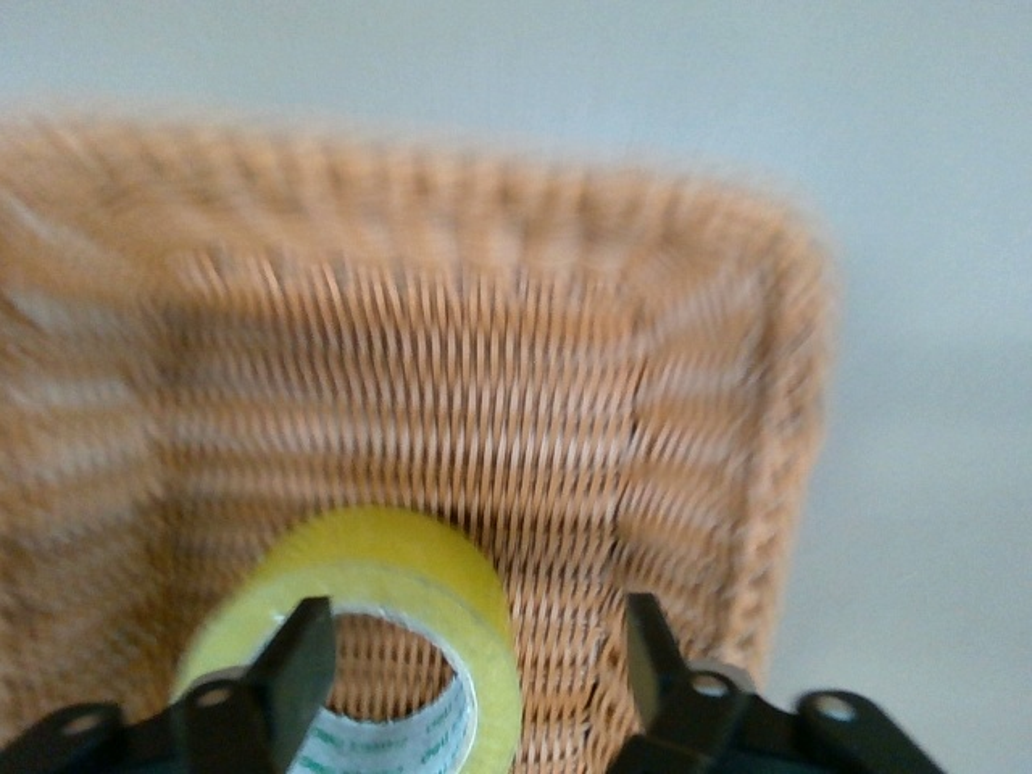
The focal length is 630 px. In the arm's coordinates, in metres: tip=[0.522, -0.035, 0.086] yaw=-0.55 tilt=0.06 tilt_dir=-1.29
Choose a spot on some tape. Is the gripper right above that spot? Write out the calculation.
Tape: at (395, 565)
Spot straight below the gripper: (481, 507)
Offset right in the picture ≈ -0.027 m
Offset up in the picture ≈ 0.000 m
Picture right, in the arm's axes = (cos(yaw), sin(yaw)) = (cos(-0.55), sin(-0.55)) = (0.853, -0.523)
Picture up, in the arm's axes = (-sin(yaw), cos(yaw)) = (0.523, 0.853)
Move = offset right × picture right + offset up × picture up = -0.027 × (0.853, -0.523) + 0.000 × (0.523, 0.853) = (-0.023, 0.014) m
Target = tip + move = (0.522, -0.035) + (-0.023, 0.014) = (0.499, -0.021) m
Distance to move = √((-0.023)² + 0.014²) = 0.027 m
Lined up (within 0.02 m)? 0.027 ≥ 0.02, so no
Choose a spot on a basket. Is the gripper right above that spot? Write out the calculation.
Basket: at (266, 329)
Spot straight below the gripper: (481, 507)
Offset right in the picture ≈ -0.078 m
Offset up in the picture ≈ 0.071 m
Picture right, in the arm's axes = (cos(yaw), sin(yaw)) = (cos(-0.55), sin(-0.55)) = (0.853, -0.523)
Picture up, in the arm's axes = (-sin(yaw), cos(yaw)) = (0.523, 0.853)
Move = offset right × picture right + offset up × picture up = -0.078 × (0.853, -0.523) + 0.071 × (0.523, 0.853) = (-0.029, 0.101) m
Target = tip + move = (0.522, -0.035) + (-0.029, 0.101) = (0.493, 0.066) m
Distance to move = √((-0.029)² + 0.101²) = 0.105 m
Lined up (within 0.02 m)? 0.105 ≥ 0.02, so no
